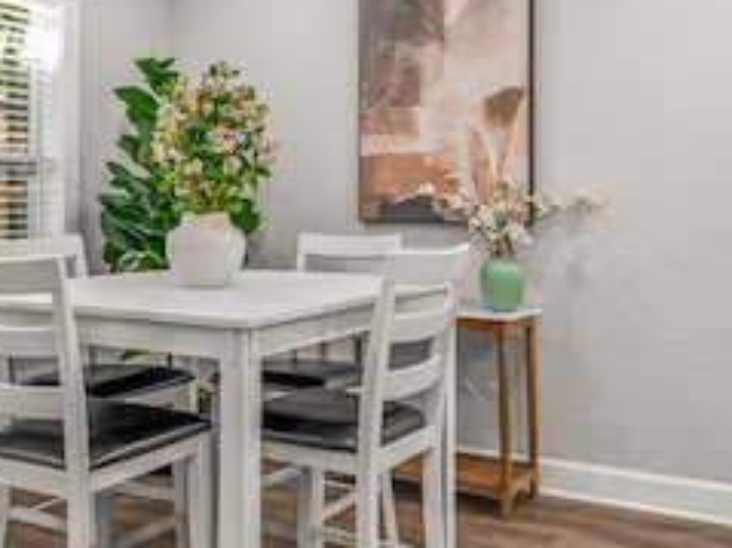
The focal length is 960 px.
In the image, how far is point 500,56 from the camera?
12.7ft

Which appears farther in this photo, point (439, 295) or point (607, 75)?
point (607, 75)

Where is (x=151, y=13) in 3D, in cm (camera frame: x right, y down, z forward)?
(-107, -130, 468)

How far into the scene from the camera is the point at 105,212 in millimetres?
4261

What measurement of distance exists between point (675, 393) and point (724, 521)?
1.57 ft

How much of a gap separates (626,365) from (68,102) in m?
2.62

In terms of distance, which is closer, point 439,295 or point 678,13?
point 439,295

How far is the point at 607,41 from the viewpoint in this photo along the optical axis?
369cm

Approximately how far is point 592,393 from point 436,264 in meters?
1.72

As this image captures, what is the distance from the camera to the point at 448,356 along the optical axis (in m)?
2.48

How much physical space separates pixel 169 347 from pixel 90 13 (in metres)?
2.74

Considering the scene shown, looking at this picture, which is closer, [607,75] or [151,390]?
[151,390]

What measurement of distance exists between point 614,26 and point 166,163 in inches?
77.3

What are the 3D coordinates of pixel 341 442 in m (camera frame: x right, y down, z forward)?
(-0.06, 0.39, 2.28)

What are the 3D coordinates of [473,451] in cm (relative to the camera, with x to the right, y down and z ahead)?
(44, 73, 409)

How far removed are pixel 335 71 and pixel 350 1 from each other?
324mm

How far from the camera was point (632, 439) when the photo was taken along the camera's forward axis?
12.3ft

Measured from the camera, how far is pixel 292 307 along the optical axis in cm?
215

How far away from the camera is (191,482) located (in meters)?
2.48

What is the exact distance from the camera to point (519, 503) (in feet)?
12.4

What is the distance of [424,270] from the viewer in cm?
227
